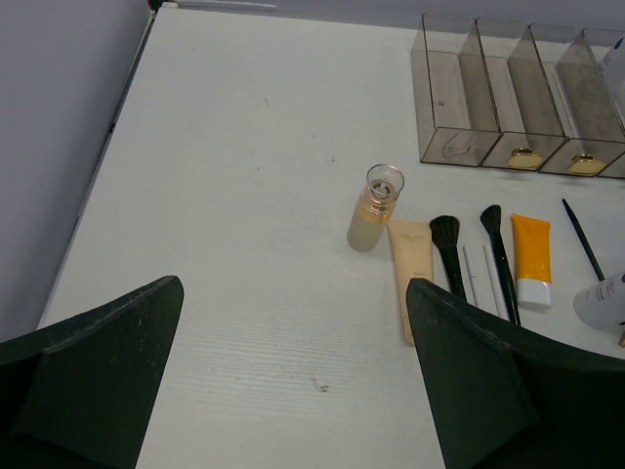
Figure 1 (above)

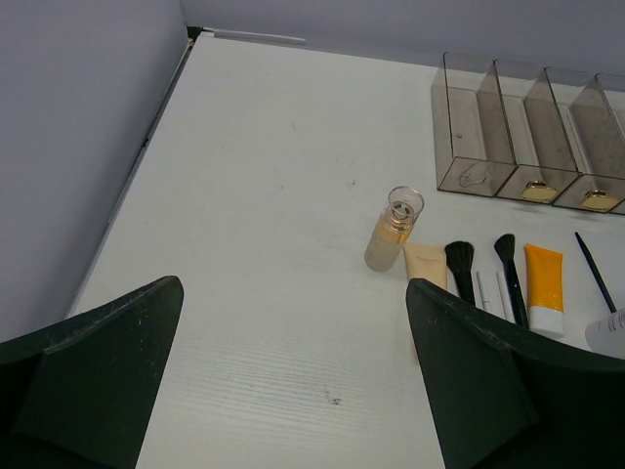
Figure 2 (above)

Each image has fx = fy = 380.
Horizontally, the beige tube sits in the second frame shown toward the right.
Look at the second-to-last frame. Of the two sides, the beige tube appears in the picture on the right.
